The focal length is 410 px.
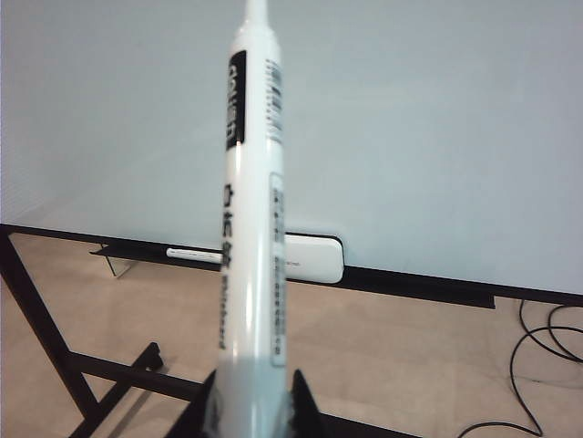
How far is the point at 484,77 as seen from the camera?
37.9 cm

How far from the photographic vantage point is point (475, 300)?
0.48 metres

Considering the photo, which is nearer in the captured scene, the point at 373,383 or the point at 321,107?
the point at 321,107

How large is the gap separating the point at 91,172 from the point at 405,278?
0.49 meters

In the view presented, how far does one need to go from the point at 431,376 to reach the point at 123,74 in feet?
3.58

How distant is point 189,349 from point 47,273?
3.372 ft

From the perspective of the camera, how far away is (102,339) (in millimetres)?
1521

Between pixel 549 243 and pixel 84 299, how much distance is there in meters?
1.79

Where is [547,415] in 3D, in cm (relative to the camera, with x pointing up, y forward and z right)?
(-49.2, 103.0, 62.3)

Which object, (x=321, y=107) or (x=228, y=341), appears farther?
(x=321, y=107)

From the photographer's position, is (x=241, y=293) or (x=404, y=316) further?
(x=404, y=316)

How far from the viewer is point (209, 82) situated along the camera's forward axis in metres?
0.49

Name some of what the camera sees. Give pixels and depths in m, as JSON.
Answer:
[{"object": "marker pen", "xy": [252, 228], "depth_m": 0.095}]

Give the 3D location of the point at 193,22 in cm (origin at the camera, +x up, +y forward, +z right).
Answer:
(21.4, 45.7, -11.3)

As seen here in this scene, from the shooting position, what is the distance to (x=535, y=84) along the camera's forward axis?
368 millimetres

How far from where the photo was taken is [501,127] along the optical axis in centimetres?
39.5

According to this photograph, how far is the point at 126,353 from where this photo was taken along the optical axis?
56.86 inches

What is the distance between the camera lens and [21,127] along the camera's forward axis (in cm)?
64.8
